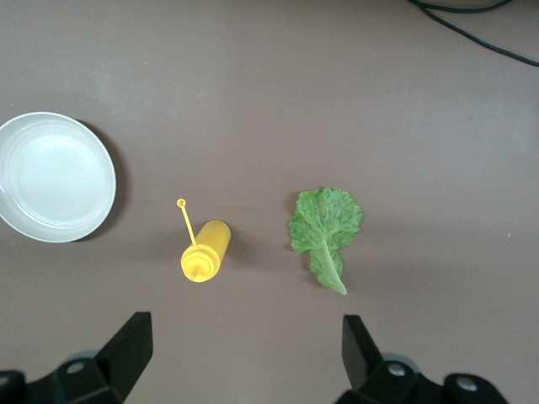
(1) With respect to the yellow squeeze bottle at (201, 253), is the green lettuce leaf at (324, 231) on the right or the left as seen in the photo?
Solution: right
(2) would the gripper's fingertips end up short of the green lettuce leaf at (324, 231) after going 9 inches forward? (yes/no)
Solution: yes
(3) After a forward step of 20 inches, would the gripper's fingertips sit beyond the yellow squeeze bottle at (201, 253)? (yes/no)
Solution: yes
